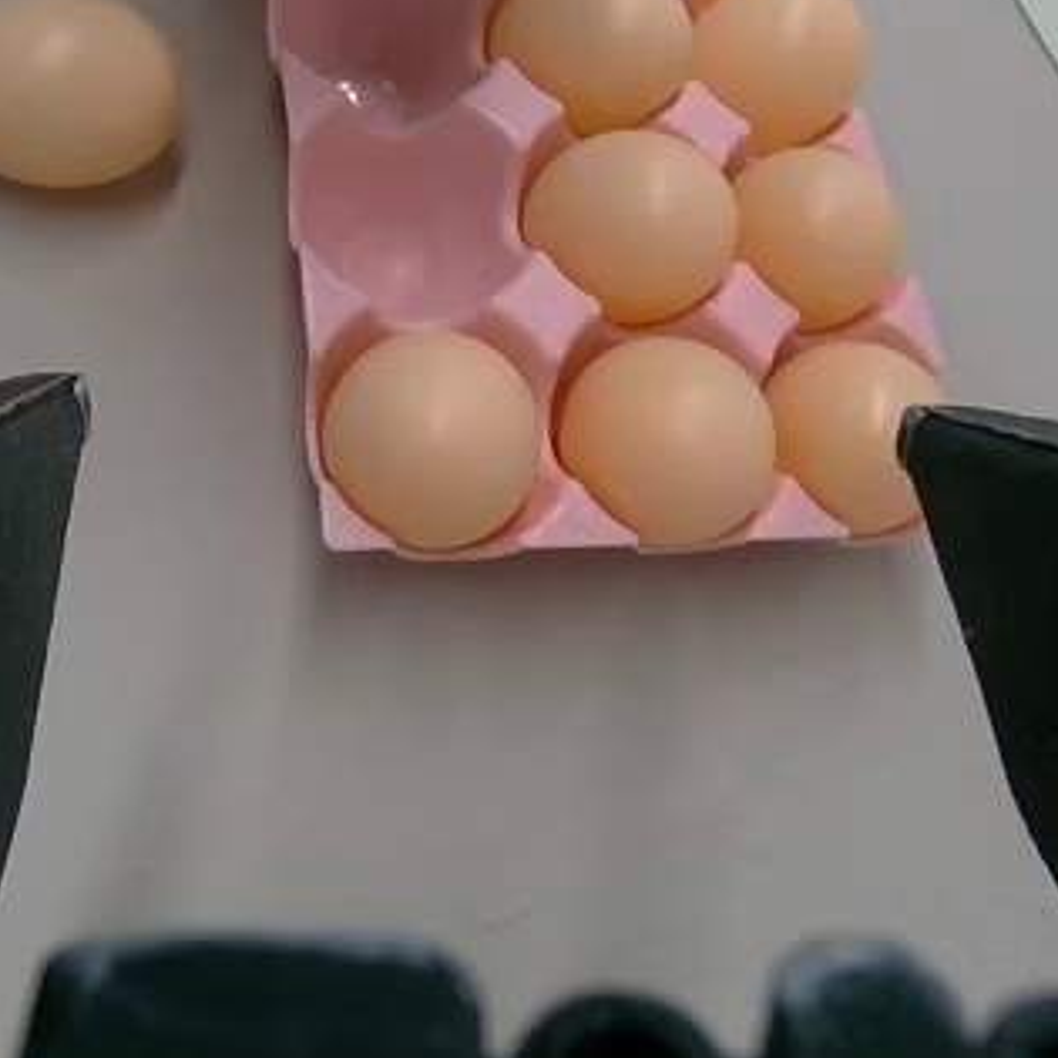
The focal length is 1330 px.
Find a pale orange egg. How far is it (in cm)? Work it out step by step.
Pixel: (838, 401)
Edge pixels: (829, 513), (864, 345)
Span in the image = √((864 − 829)² + (513 − 345)²) = 172 px
Physical span ≈ 3.4 cm
Depth = focal length × physical span / span in the image = 1330 × 3.4 / 172 = 26.3 cm
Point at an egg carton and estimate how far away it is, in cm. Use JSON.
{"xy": [418, 139], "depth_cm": 27.5}
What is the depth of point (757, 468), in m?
0.241
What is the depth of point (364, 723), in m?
0.238
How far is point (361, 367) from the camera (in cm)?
23.6
